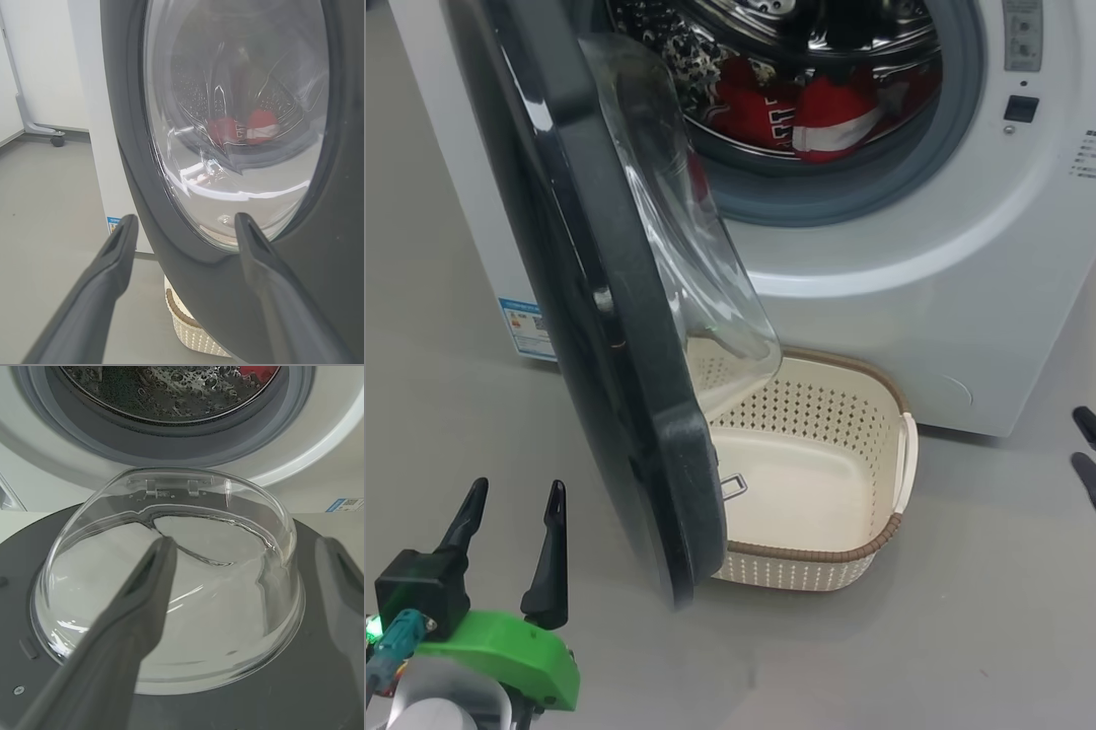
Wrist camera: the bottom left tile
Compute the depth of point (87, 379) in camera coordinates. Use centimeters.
Its depth is about 41 cm.
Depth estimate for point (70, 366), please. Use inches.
Close to 15 in.
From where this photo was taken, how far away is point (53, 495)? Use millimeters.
About 509 mm from the camera.
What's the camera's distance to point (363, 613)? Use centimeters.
The depth is 7 cm.
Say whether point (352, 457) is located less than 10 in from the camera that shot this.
No.
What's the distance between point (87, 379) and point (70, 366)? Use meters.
Somewhere around 0.02 m.
